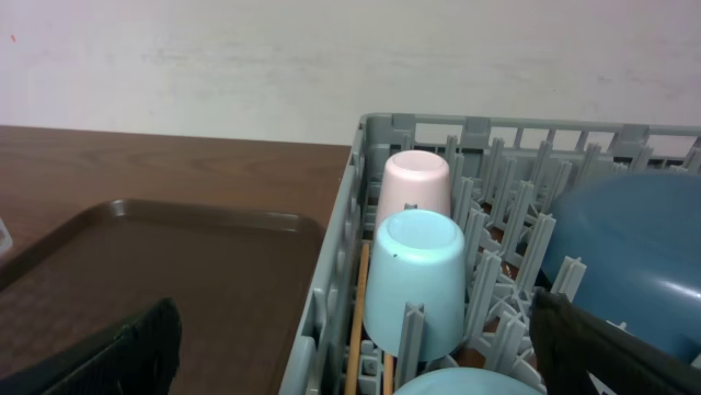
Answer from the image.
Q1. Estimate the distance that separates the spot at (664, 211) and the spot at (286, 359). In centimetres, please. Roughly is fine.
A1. 31

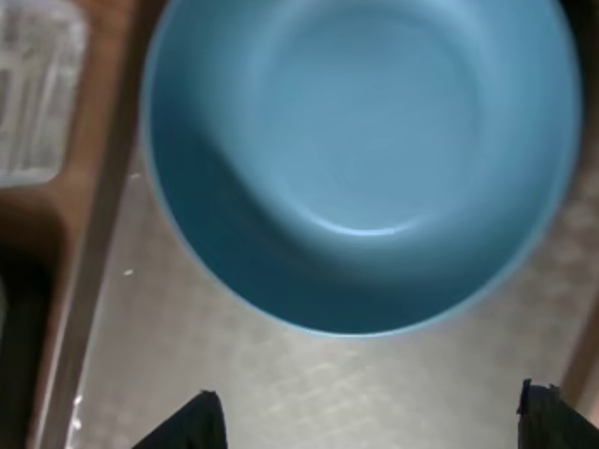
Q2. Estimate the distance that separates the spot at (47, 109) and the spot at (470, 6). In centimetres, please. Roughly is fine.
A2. 24

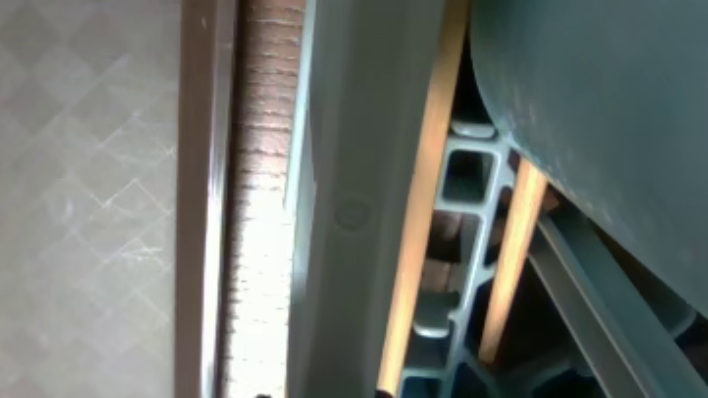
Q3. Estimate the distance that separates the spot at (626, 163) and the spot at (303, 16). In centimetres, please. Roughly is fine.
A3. 9

